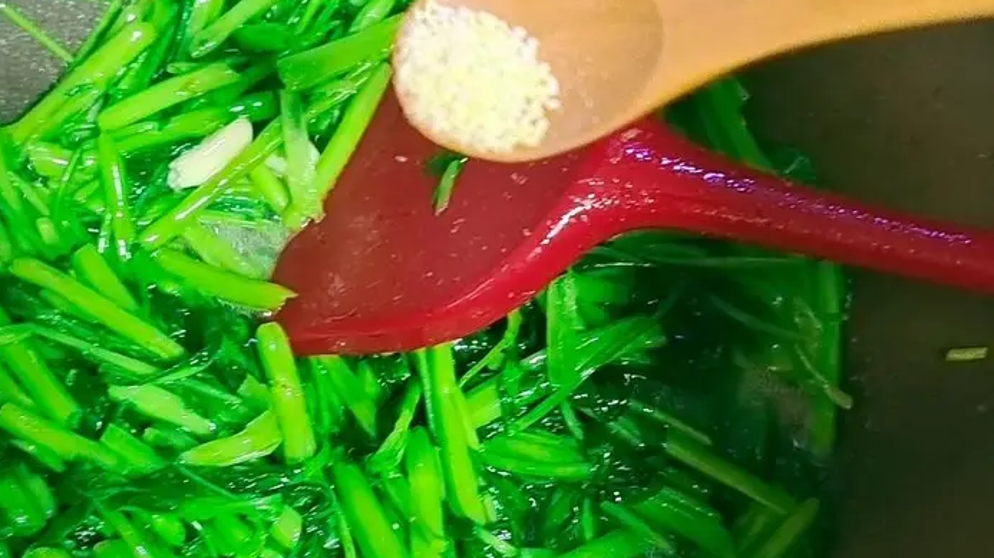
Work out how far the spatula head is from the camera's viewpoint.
~411 millimetres
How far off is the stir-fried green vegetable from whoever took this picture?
~416 millimetres
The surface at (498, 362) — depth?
~429 millimetres
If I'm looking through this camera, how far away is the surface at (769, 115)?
~439 millimetres
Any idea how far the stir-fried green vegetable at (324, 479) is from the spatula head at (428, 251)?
~55 millimetres
